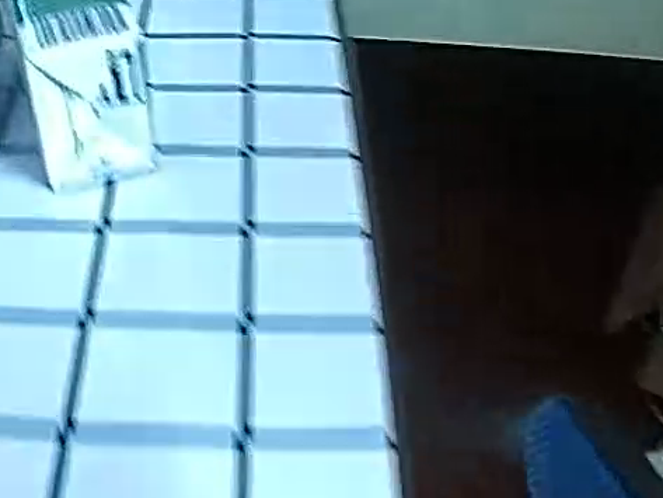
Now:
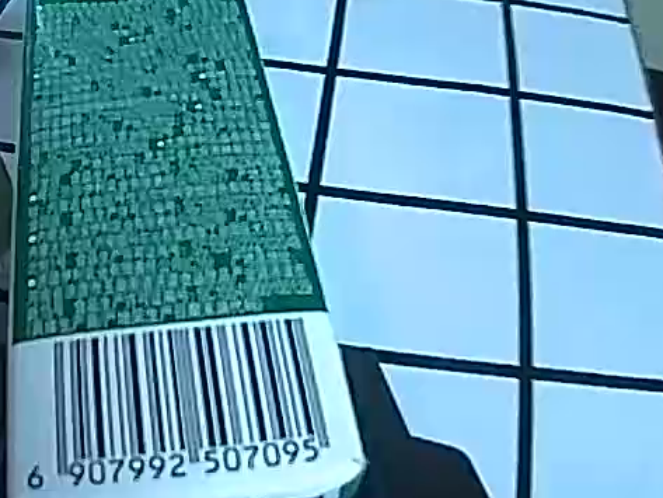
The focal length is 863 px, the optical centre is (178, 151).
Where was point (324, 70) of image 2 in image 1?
out of view
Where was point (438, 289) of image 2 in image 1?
[202, 63]
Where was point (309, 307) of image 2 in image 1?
[123, 3]
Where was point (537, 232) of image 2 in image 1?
[255, 40]
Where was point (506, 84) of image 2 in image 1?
out of view
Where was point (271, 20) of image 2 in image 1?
out of view
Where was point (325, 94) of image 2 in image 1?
[145, 0]
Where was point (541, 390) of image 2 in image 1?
[255, 93]
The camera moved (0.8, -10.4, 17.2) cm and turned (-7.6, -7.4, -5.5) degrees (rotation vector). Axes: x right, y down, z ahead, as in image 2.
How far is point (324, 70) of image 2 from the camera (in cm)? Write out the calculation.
In image 1: out of view, so can't triangulate
Estimated depth: about 20.8 cm
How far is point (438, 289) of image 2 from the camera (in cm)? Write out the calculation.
In image 1: (202, 63)
Lens distortion: too large to triangulate
Estimated depth: about 16.2 cm
